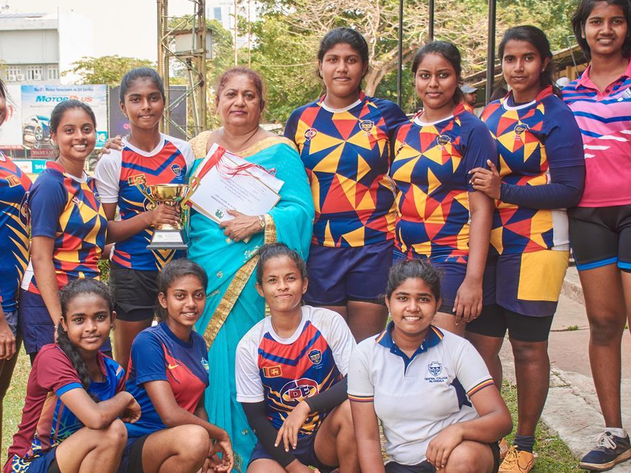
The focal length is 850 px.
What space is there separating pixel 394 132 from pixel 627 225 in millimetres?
1009

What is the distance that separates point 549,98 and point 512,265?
2.20ft

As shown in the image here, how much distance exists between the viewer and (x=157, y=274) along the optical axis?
3690 millimetres

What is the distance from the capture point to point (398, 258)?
3578mm

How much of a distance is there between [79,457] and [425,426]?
1240 millimetres

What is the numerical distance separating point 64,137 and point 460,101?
63.8 inches

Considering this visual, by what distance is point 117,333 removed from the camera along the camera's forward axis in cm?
381

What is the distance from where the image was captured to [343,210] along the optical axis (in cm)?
372

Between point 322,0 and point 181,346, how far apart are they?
2644 cm

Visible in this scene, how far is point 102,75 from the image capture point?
49.2 m

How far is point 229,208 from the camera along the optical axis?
3.67 meters

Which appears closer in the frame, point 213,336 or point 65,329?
point 65,329

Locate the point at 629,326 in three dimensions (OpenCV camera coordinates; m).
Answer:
(1.18, 0.34, 3.31)

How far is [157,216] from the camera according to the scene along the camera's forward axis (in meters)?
3.53

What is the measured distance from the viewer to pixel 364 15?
28.7 m

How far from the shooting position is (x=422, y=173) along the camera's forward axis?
344 centimetres

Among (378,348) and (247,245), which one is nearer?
(378,348)

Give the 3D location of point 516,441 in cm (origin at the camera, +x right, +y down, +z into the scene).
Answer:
(86, 88, 371)

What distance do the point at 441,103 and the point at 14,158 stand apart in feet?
119

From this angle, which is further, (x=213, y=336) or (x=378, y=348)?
(x=213, y=336)

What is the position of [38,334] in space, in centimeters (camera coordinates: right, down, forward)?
(-107, 38, 319)
